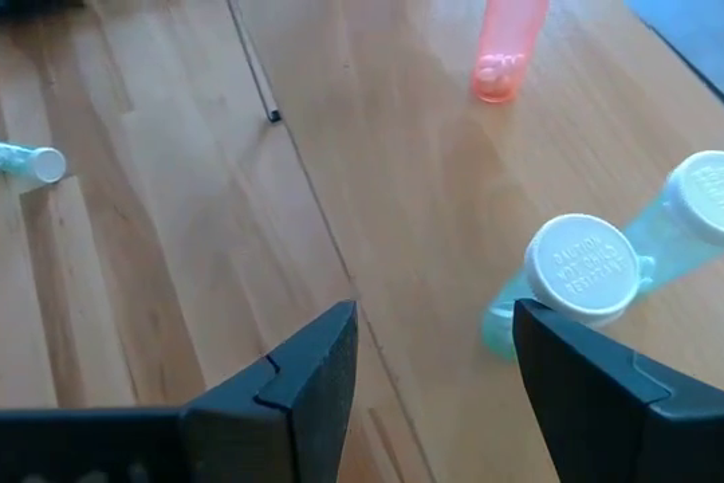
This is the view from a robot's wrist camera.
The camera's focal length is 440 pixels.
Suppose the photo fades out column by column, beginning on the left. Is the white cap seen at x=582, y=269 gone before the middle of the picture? No.
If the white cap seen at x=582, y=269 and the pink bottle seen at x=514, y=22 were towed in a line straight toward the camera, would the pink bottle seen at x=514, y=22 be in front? No.
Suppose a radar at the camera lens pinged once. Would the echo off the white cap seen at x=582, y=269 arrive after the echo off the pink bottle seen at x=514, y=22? No.
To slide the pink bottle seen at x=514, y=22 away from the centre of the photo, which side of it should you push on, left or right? Left.
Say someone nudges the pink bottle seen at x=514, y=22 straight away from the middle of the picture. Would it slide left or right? Right.
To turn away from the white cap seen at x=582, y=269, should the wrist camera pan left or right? Left.
